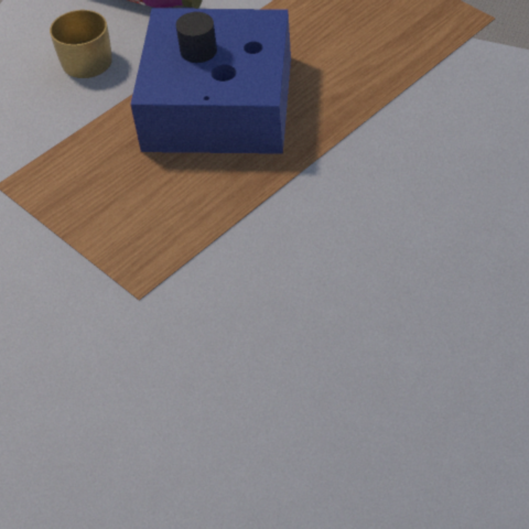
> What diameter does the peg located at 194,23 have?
0.039 meters
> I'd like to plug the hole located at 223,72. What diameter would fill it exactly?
0.027 meters
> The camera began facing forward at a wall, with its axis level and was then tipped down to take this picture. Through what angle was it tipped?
51 deg
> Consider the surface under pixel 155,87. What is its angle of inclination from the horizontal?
0 deg
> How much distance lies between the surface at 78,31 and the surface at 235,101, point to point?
0.265 meters
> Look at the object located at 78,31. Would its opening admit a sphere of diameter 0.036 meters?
yes
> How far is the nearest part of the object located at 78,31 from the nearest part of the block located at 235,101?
0.052 meters
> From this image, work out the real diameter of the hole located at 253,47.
0.021 meters
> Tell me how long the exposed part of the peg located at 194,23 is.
0.036 meters
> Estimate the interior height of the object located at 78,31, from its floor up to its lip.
0.041 meters
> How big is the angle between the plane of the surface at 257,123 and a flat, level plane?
90 deg
